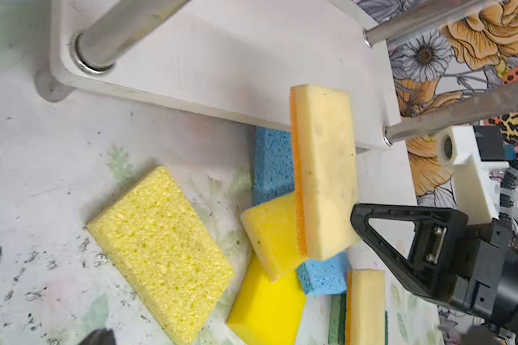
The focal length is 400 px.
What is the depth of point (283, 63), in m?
0.441
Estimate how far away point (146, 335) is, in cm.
30.9
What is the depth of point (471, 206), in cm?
33.5
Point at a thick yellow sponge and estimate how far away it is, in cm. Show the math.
Location: (149, 232)
Endpoints: (124, 195), (212, 310)
Size in pixels = sqrt((212 - 124)**2 + (310 - 195)**2) = 145 px
Actual size ~ 11.9 cm
Distance from the camera = focal length * actual size / size in pixels = 400 * 11.9 / 145 = 32.8 cm
